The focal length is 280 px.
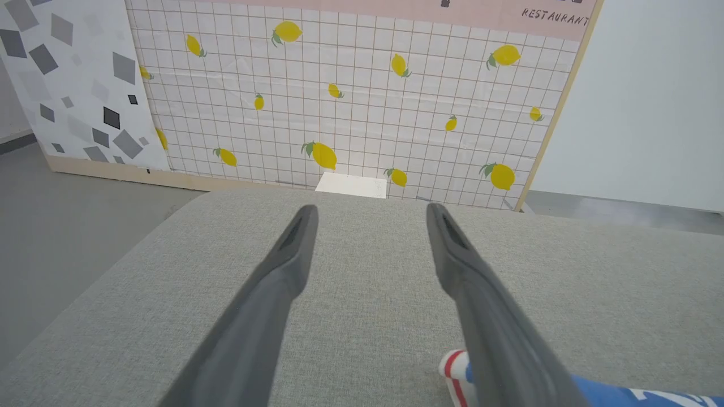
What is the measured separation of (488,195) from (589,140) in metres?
0.461

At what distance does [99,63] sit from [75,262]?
0.617 meters

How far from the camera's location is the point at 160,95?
87.7 cm

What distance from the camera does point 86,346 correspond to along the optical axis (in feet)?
0.685

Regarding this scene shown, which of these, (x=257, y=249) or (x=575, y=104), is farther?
(x=575, y=104)

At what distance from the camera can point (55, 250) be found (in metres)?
0.778

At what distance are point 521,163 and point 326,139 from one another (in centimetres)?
63.5

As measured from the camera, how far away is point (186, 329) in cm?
22.5

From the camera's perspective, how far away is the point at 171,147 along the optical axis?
0.973 m

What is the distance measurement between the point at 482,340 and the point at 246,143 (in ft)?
3.232

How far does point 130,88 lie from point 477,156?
1.141 meters

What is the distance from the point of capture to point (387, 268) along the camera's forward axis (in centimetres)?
29.2

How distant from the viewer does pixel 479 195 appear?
0.948 metres

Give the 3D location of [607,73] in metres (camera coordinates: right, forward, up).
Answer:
(0.823, 0.883, 0.397)

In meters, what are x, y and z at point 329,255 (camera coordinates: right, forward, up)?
(-0.034, 0.307, -0.070)

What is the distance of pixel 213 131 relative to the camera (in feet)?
3.039

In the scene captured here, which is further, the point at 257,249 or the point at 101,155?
the point at 101,155

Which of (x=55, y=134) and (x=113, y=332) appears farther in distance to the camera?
(x=55, y=134)

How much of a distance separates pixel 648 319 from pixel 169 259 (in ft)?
1.631

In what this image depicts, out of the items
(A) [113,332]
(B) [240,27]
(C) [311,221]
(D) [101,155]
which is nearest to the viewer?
(C) [311,221]

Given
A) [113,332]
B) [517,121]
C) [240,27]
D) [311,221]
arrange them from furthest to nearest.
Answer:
[517,121] → [240,27] → [113,332] → [311,221]

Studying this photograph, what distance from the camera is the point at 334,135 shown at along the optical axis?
89.2cm

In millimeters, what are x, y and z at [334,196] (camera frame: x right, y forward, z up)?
(-41, 438, -6)
